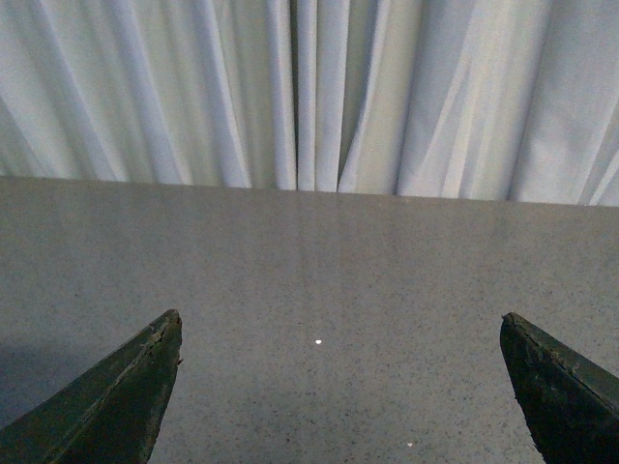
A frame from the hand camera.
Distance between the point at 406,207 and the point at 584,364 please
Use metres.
The distance separating the point at 406,207 and the point at 584,364 is roughly 0.578 m.
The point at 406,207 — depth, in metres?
The camera sees the point at 406,207 at a depth of 0.640 m.
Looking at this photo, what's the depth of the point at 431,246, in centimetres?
Measured from the camera, the point at 431,246 is 53.7 cm away.
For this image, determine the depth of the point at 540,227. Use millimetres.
Relative to the camera, the point at 540,227 sits at a depth of 570 mm.
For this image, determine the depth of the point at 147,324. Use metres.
The depth of the point at 147,324 is 0.421 m.
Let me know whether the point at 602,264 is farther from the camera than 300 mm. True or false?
True
